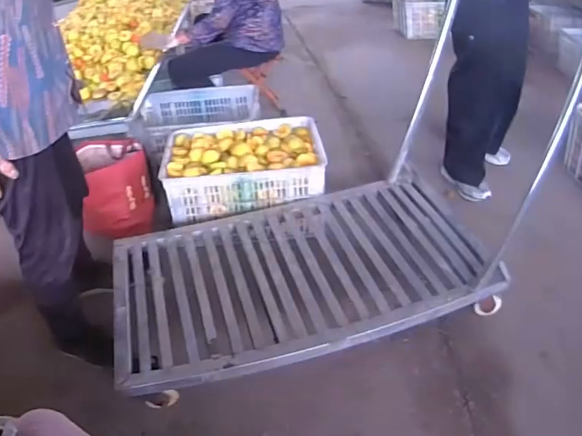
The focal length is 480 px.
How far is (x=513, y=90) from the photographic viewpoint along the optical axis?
68.34 inches

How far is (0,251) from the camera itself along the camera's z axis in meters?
1.681

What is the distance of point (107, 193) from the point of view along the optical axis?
5.362ft

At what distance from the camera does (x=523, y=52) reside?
164.9 centimetres

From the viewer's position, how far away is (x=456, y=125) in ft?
6.066

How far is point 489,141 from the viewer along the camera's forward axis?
1.849 meters

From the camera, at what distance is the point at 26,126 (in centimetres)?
77.9

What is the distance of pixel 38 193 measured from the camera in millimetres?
877

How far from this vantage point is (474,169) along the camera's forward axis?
6.198 ft

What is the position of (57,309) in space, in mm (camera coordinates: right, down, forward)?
(-574, 239, 1075)
